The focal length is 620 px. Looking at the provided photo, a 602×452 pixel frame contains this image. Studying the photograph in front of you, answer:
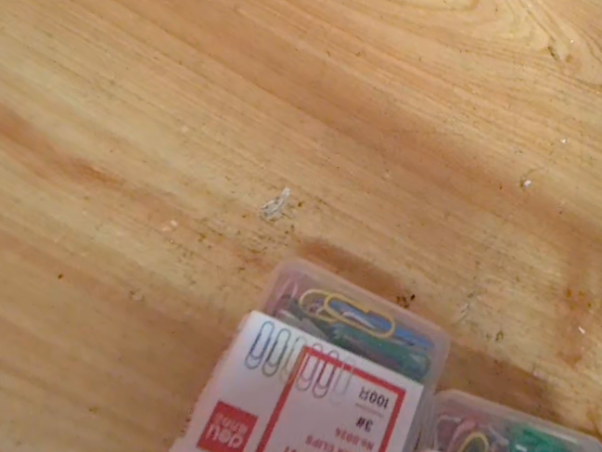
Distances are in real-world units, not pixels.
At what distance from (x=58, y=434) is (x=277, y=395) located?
5.7 cm

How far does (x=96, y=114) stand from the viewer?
21.0 cm

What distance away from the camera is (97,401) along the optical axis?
18.5 cm

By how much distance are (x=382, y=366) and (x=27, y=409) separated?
0.087m

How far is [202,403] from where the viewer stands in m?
0.161

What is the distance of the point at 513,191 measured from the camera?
8.29 inches

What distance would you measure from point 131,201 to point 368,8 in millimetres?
103

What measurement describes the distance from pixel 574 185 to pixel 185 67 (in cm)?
14.0

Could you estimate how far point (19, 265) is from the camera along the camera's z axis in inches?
7.66

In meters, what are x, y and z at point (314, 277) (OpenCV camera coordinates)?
(0.006, 0.012, 0.176)

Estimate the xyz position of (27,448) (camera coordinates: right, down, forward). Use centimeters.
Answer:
(-6.1, 4.9, 18.1)

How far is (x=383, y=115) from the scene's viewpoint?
21.7 centimetres

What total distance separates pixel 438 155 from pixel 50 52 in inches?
4.88

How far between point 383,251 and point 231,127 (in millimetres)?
61

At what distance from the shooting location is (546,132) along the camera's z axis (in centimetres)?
22.0

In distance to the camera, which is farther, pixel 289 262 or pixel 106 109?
pixel 106 109

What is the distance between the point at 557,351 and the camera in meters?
0.194

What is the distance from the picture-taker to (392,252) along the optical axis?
0.201m

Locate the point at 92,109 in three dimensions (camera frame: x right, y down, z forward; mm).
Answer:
(-59, -34, 210)
